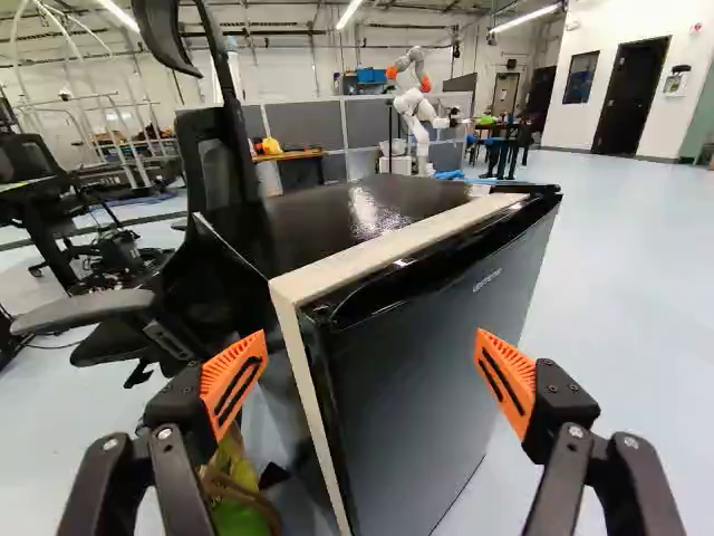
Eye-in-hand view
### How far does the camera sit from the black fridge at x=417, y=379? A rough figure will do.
0.3 m

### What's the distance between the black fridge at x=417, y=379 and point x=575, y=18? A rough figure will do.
8.4 m

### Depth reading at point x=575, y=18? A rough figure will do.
5.1 m

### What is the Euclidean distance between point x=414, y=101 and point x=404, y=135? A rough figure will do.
0.5 m

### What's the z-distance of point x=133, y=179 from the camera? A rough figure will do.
4.1 m

